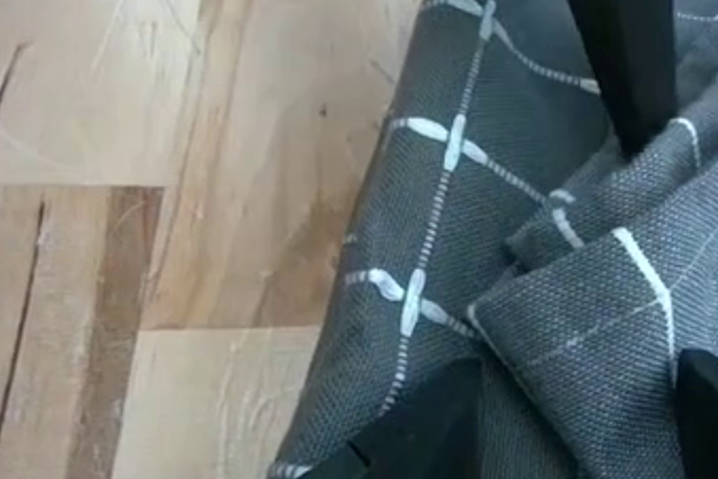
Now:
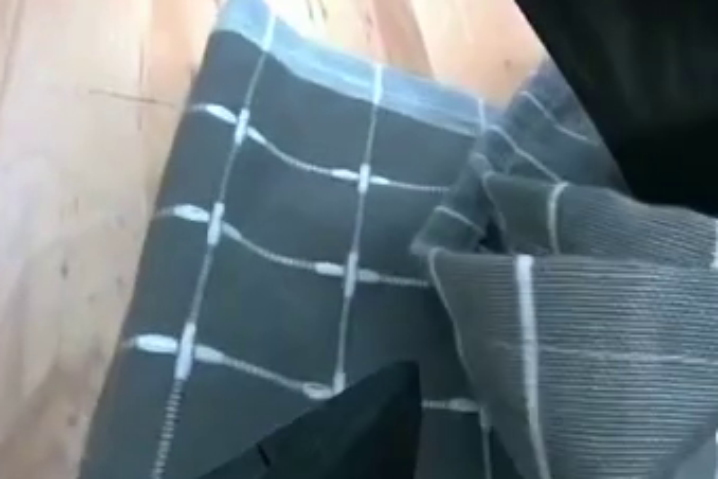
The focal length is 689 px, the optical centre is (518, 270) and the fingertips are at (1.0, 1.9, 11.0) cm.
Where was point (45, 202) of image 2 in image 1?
[304, 44]
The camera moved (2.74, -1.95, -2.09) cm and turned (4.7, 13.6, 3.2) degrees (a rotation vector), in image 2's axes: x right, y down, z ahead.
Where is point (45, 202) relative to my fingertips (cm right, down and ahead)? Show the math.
Match in image 1: (304, 44)
Lens distortion: small
Without the rotation = (304, 44) rotated by (-4.7, -13.6, -3.2) degrees = (102, 102)
Disparity in y = 102 - 202 = -100 px
Pixels from centre = 102 - 270 = -168 px
Depth = (focal length × move down - pixels from centre × move ahead) / disparity = (689 × (-1.95) - (-168) × (-2.09)) / (-100) = (-1343.55 - 351.12) / (-100) = -1694.67 / (-100) = 16.9 cm
Right of the camera ≈ -11.8 cm
Down from the camera ≈ -1.7 cm
Offset = (right, down, depth) - fingertips = (-11.8, -1.7, 16.9) - (1.0, 1.9, 11.0) = (-12.8, -3.6, 5.9) cm
Between the fingers? no
